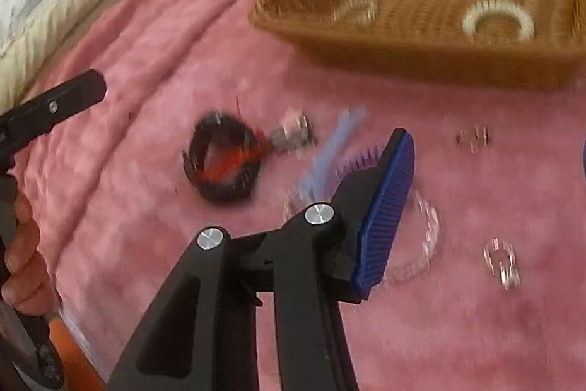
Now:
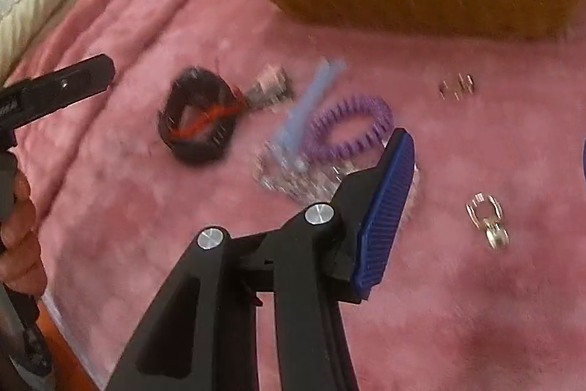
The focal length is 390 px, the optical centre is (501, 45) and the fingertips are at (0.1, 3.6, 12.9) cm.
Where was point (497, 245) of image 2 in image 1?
[510, 287]
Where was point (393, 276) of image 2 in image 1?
[417, 313]
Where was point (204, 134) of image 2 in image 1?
[231, 177]
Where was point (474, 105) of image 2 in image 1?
[488, 157]
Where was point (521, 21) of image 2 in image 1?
[532, 74]
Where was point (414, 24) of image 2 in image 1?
[430, 73]
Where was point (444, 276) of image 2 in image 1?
[463, 314]
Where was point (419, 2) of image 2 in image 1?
[435, 54]
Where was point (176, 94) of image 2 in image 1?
[200, 135]
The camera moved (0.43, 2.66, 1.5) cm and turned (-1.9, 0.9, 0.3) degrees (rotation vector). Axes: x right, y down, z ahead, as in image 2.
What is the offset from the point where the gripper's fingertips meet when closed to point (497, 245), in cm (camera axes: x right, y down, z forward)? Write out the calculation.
In image 1: (510, 287)
Lens distortion: too large to triangulate
Depth ≈ 15.8 cm
Right of the camera ≈ -0.2 cm
Down from the camera ≈ 8.9 cm
Offset = (right, down, depth) - fingertips = (-0.2, 8.9, 15.8) - (0.1, 3.6, 12.9) = (-0.3, 5.3, 2.9) cm
Is that point where the fingertips would close? no
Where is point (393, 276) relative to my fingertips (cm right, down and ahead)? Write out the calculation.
In image 1: (417, 313)
Lens distortion: noticeable, but triangulation still works here
With the camera's turn undone = (417, 313) rotated by (1.9, -0.9, -0.3) degrees = (414, 296)
Disparity in x = 414 - 393 = 21 px
Pixels from centre = 414 - 501 = -87 px
Depth = (focal length · move right - pixels from centre · move ahead) / disparity = (390 · 0.43 - (-87) · 1.5) / 21 = (167.7 - (-130.5)) / 21 = 298.2 / 21 = 14.2 cm
Right of the camera ≈ -4.7 cm
Down from the camera ≈ 10.0 cm
Offset = (right, down, depth) - fingertips = (-4.7, 10.0, 14.2) - (0.1, 3.6, 12.9) = (-4.8, 6.4, 1.3) cm
Is that point where the fingertips would close? no
